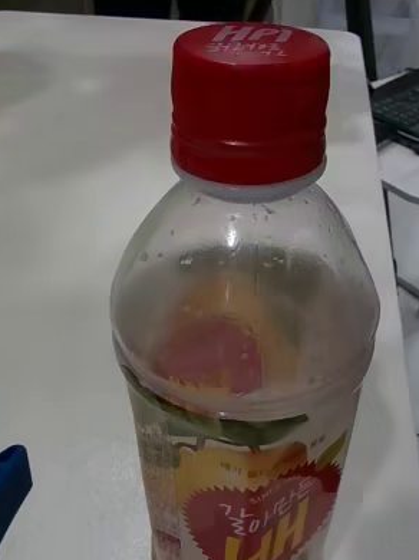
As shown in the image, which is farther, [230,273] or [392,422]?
[392,422]

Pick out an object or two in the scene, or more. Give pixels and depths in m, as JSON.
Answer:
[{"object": "bottle", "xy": [246, 339], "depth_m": 0.118}]

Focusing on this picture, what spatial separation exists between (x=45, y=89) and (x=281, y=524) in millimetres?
619

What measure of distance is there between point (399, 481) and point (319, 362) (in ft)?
0.574

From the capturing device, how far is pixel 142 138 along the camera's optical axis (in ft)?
1.856

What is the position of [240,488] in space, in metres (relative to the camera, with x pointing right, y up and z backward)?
(0.008, -0.053, -0.141)

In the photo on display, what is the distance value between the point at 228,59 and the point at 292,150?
0.020m

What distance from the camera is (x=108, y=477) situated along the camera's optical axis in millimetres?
270

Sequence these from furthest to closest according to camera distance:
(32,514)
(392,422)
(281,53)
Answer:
1. (392,422)
2. (32,514)
3. (281,53)

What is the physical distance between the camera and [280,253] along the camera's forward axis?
4.52 inches

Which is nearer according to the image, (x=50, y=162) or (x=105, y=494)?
(x=105, y=494)

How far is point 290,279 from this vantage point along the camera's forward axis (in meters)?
0.116

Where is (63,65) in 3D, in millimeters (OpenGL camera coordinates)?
(-181, 268, -725)

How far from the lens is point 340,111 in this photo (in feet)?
2.041

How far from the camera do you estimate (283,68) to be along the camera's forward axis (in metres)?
0.096

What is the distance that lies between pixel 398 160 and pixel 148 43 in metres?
0.440

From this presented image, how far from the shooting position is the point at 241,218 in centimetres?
11.4

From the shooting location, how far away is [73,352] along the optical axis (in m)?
0.336
